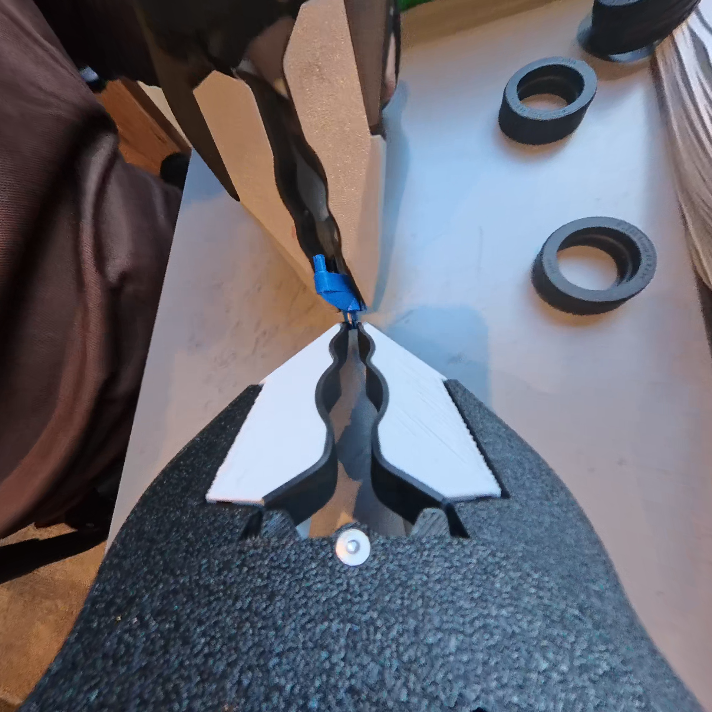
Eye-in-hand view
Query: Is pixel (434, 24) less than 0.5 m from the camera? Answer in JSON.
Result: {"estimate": true}
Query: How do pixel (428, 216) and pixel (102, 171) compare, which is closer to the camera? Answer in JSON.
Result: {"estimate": "pixel (428, 216)"}
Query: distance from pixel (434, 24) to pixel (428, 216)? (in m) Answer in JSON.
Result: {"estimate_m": 0.153}
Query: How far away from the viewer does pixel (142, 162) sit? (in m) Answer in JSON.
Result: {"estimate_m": 0.719}
